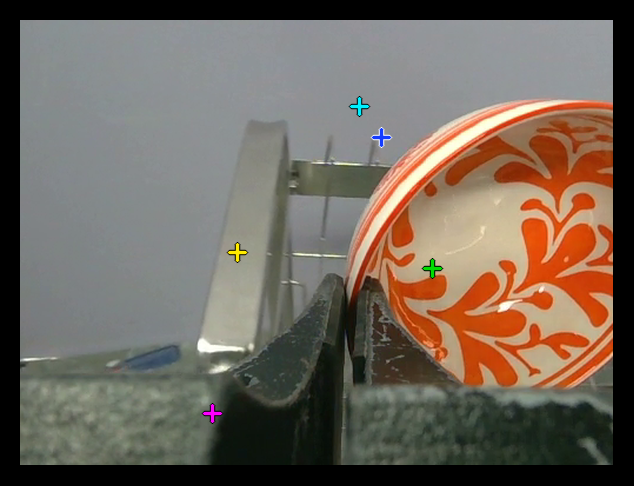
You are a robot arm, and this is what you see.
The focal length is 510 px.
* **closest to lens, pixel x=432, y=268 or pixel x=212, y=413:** pixel x=212, y=413
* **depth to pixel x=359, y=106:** 49cm
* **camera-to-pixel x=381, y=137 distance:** 52cm
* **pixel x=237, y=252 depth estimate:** 21cm
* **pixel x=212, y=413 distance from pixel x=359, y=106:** 48cm
